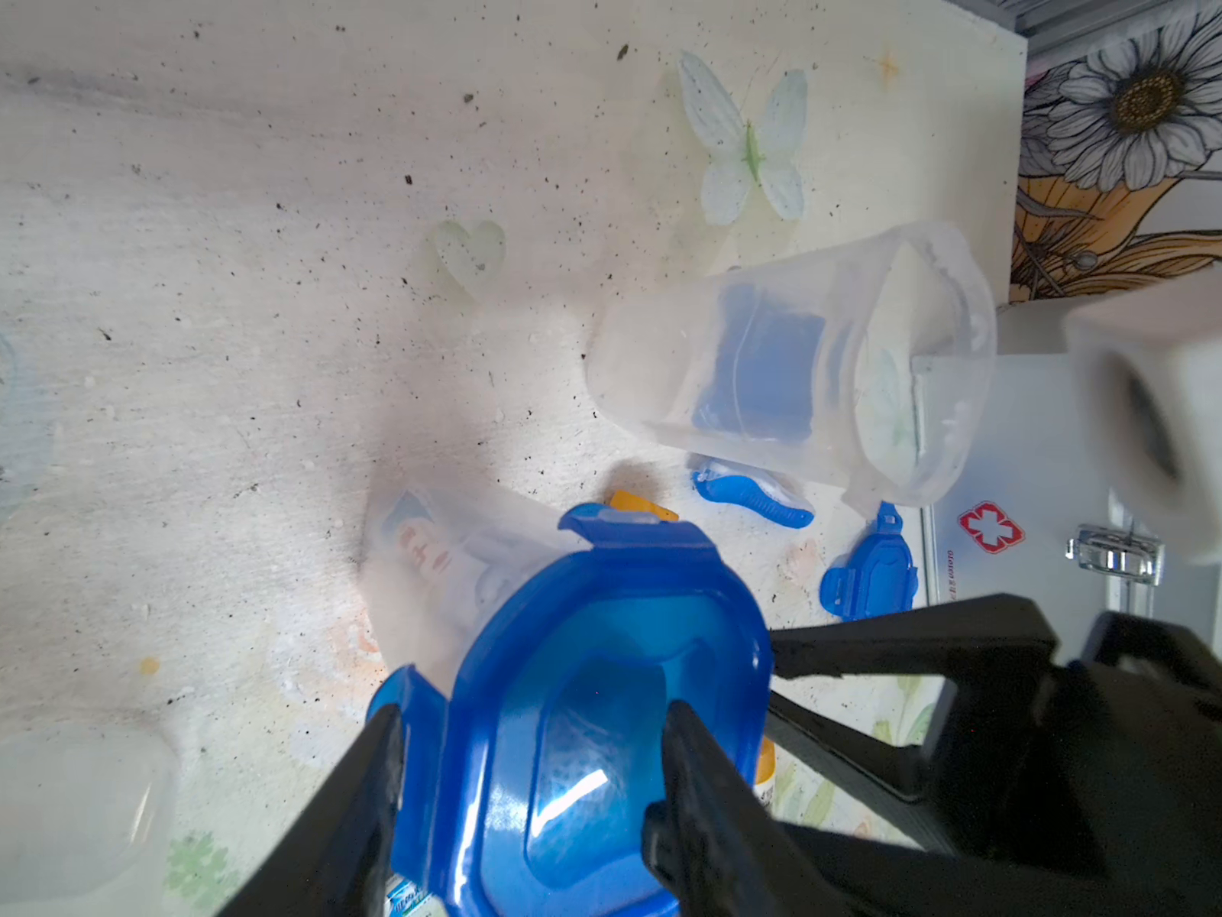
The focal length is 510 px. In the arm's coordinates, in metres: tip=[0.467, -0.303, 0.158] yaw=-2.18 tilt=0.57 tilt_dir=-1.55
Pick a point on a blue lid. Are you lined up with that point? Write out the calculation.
Blue lid: at (533, 772)
Going straight down, the gripper lands at: (540, 735)
Offset right in the picture: about -0.002 m
Offset up in the picture: about -0.006 m
Picture right, in the arm's axes = (cos(yaw), sin(yaw)) = (cos(-2.18), sin(-2.18)) = (-0.572, -0.820)
Picture up, in the arm's axes = (-sin(yaw), cos(yaw)) = (0.820, -0.572)
Move = offset right * picture right + offset up * picture up = -0.002 * (-0.572, -0.820) + (-0.006) * (0.820, -0.572) = (-0.004, 0.005) m
Target = tip + move = (0.467, -0.303) + (-0.004, 0.005) = (0.463, -0.298) m
Distance to move = sqrt((-0.004)^2 + 0.005^2) = 0.006 m
Lined up (within 0.02 m)? 0.006 < 0.02, so yes
